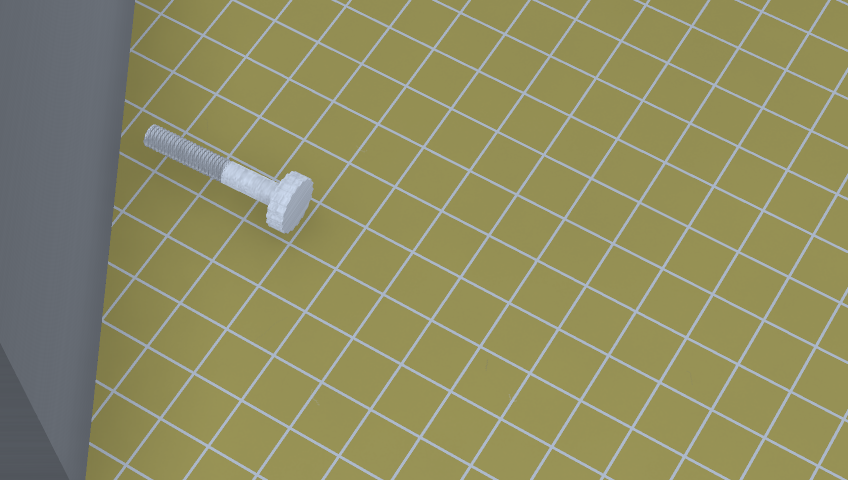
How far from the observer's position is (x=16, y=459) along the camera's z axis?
500mm

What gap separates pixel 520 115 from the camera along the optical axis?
1.953ft

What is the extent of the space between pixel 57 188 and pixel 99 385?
3.04 inches

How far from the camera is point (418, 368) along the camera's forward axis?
1.807 feet

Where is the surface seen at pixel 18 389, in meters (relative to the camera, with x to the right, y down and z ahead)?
(-0.103, 0.038, 0.460)

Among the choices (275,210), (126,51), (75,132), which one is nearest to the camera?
(75,132)

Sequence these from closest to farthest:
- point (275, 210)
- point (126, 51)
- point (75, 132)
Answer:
point (75, 132), point (275, 210), point (126, 51)

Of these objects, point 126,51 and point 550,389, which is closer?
point 550,389

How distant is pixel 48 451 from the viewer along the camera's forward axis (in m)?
0.495

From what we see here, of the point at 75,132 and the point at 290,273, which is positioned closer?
the point at 75,132

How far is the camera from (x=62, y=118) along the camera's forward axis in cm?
50.7

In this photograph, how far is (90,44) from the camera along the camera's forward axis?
54.6cm

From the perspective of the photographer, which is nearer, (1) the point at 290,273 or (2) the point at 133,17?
(1) the point at 290,273

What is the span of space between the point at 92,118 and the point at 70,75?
32 mm

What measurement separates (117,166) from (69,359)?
9.4cm

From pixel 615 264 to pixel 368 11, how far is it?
12.7cm

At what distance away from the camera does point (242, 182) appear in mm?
570

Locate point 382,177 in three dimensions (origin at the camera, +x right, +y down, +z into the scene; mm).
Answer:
(-13, -20, 585)

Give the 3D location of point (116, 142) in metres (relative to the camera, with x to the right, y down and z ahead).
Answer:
(-0.100, -0.032, 0.586)

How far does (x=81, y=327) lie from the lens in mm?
531

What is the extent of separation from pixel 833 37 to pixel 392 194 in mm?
160

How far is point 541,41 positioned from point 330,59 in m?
0.071

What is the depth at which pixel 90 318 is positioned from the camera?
544 millimetres
